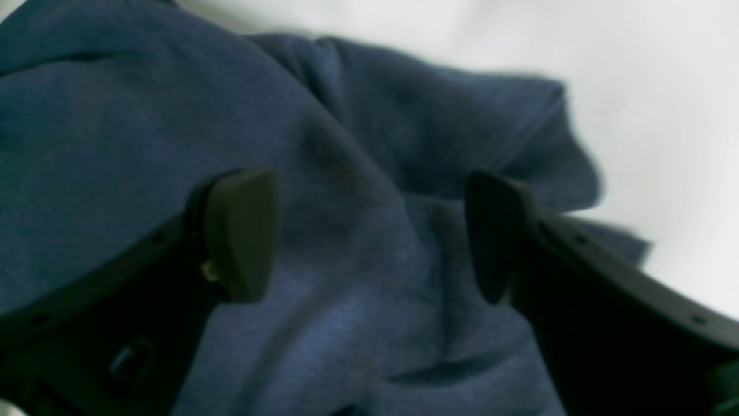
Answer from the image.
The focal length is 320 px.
**How far away does pixel (544, 37) sit from the point where this was shot?
(A) 17 cm (B) 30 cm**
A

**what depth is pixel (647, 167) at
(A) 6 cm (B) 10 cm (C) 16 cm**
C

**What's the depth of pixel (424, 358) in this frame?
(A) 3 cm (B) 14 cm (C) 2 cm (D) 7 cm**
B

**How long would a straight line from pixel (544, 37) to pixel (647, 167) be?
(A) 9 cm (B) 1 cm (C) 2 cm (D) 4 cm**
A

**Find the distance between pixel (579, 70) and the camera.
(A) 17 cm (B) 12 cm**
A

**In terms of distance to the camera, which is greater: pixel (462, 398) or pixel (651, 81)?
(A) pixel (651, 81) (B) pixel (462, 398)**
A

**Along the viewing direction, how far away is pixel (732, 43)?
(A) 16 cm (B) 31 cm (C) 8 cm**
A

